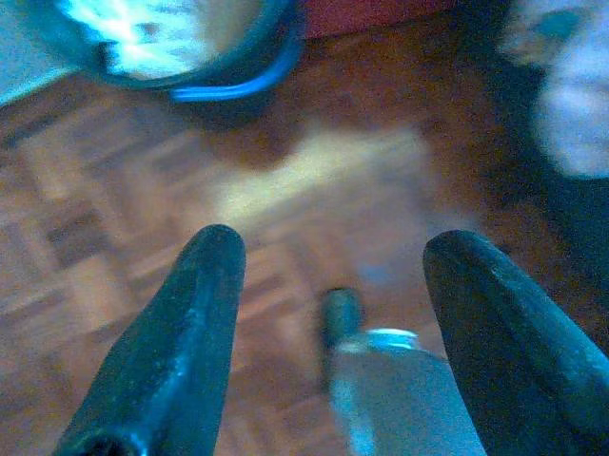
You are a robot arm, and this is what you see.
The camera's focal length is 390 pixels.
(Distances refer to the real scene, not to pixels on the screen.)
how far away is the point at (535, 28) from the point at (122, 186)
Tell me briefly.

roughly 24.5 in

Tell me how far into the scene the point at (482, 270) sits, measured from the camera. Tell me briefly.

Roughly 3.0 in from the viewpoint.

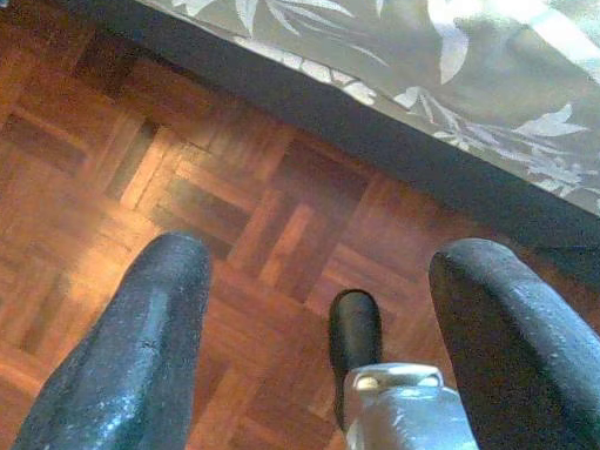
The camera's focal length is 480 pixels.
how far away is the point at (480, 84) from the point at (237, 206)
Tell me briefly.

roughly 16.5 in

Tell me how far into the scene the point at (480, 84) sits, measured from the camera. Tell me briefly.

Roughly 12.8 in from the viewpoint.

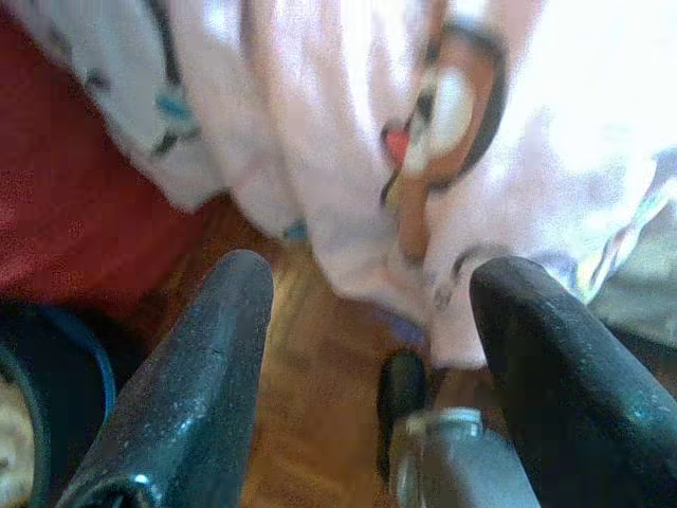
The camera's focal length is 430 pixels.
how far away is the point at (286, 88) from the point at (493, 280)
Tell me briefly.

roughly 8.4 in

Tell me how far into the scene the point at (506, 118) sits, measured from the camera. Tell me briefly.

Roughly 9.0 in from the viewpoint.

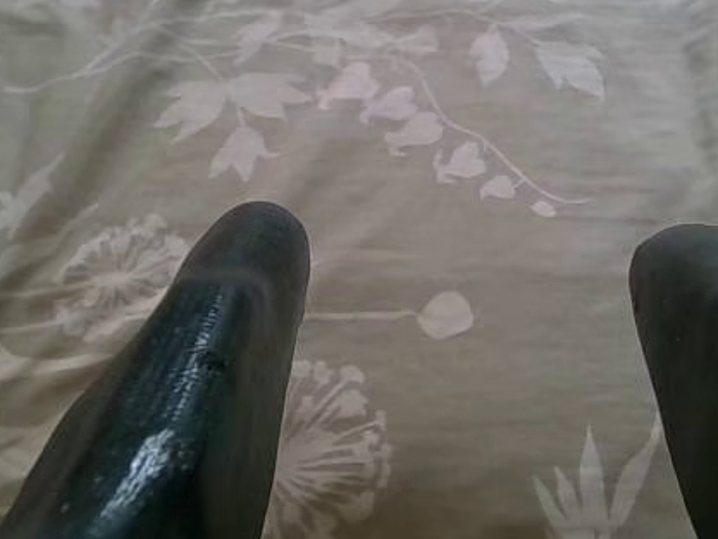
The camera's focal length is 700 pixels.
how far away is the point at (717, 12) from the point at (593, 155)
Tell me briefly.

roughly 4.6 in

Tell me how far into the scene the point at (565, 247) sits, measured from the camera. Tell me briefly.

Roughly 11.9 in from the viewpoint.

